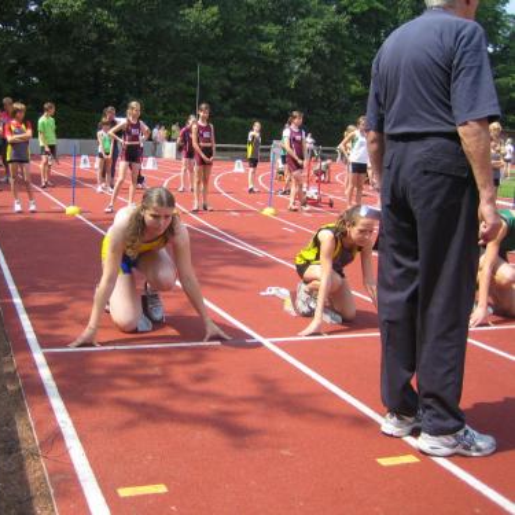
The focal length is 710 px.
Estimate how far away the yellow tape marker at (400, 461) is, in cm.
357.6
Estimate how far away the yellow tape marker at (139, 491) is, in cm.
322.3
